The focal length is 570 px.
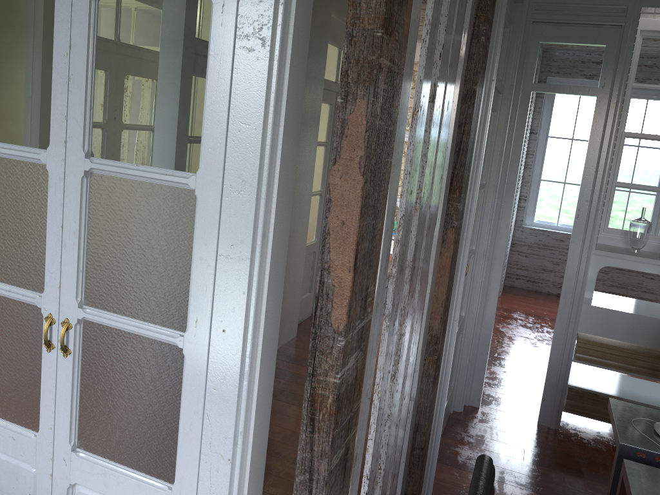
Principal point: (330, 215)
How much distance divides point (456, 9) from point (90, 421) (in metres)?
1.67

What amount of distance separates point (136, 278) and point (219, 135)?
1.58 ft

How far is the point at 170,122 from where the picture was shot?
148cm

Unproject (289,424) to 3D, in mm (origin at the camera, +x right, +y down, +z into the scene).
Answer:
(-245, 1248, 3410)

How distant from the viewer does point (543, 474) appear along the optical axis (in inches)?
126

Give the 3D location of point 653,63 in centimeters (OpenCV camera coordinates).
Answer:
(206, -97, 363)

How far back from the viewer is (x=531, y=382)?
442 centimetres

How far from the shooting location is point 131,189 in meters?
1.55

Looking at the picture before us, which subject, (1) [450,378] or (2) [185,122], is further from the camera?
(1) [450,378]

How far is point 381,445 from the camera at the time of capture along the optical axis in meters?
1.76

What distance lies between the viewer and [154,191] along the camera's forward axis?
152 centimetres

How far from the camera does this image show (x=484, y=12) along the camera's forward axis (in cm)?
211

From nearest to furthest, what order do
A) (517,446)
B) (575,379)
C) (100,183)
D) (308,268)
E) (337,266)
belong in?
(337,266) < (100,183) < (517,446) < (575,379) < (308,268)

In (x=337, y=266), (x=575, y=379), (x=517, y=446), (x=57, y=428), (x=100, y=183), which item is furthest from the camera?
(x=575, y=379)

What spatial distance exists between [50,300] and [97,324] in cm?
17

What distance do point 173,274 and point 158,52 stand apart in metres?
0.58

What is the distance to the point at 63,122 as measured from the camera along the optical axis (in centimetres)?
159

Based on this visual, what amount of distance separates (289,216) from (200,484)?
76 cm

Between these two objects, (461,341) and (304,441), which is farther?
(461,341)

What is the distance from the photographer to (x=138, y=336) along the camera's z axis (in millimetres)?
1594

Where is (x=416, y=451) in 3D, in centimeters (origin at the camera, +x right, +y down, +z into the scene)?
(36, 99, 239)

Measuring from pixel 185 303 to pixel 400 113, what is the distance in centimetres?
75

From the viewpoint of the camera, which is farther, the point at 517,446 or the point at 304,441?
the point at 517,446
